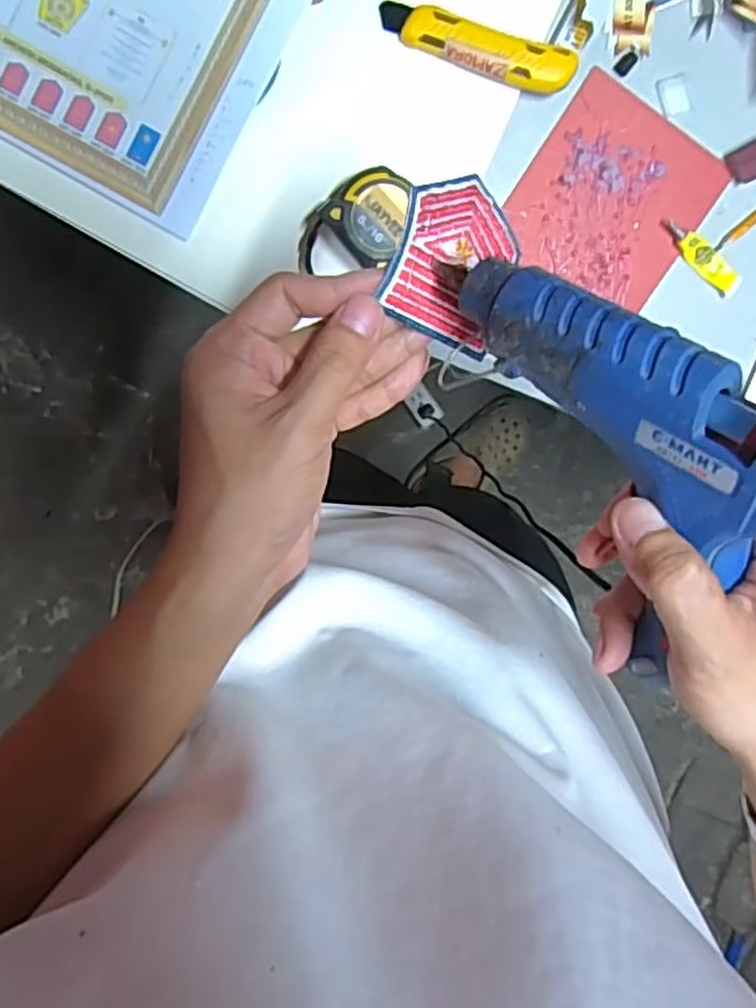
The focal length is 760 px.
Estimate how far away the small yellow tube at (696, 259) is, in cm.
60.6
